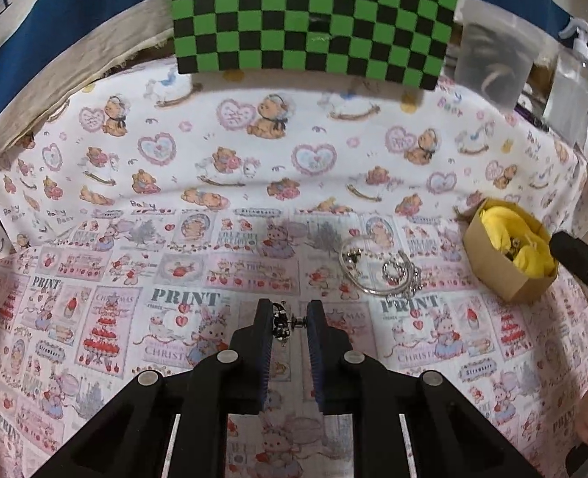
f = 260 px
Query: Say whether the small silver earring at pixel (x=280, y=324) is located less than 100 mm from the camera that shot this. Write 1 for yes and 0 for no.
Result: 0
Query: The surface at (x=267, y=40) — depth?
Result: 4.6 in.
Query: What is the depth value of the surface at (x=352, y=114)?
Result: About 6.9 in.
